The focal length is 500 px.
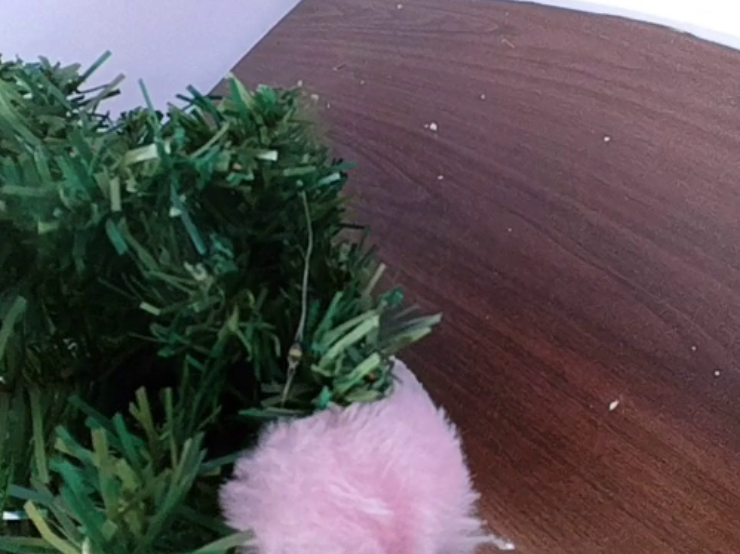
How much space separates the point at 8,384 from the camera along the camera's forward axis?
0.238ft

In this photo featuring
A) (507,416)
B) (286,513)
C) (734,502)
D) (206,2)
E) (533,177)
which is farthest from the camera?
(206,2)

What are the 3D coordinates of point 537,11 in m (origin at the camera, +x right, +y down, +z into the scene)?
(0.158, -0.243, 0.403)

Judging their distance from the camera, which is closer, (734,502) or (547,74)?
(734,502)

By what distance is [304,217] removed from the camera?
10.3 centimetres

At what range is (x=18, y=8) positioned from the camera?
43.8 centimetres

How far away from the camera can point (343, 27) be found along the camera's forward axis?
533 millimetres

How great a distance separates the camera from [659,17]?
1.102 ft

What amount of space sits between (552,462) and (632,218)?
0.150 meters

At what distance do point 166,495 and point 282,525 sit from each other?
19 mm

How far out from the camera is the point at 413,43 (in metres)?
0.455

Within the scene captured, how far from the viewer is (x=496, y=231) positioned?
1.038 feet

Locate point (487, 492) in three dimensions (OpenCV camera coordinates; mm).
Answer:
(62, 112, 243)

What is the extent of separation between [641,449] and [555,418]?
0.050m

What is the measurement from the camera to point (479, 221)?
0.326 metres

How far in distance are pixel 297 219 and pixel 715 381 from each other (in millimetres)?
232

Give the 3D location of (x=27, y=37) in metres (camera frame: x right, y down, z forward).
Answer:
(-0.413, -0.294, 0.464)

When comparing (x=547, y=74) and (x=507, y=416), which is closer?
(x=507, y=416)

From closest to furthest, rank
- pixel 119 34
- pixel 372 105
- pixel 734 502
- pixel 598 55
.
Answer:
pixel 734 502 → pixel 598 55 → pixel 372 105 → pixel 119 34

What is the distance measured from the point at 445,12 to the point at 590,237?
306mm

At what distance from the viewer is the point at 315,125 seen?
1.506ft

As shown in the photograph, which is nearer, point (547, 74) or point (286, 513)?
point (286, 513)

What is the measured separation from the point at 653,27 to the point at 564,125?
5.30 inches
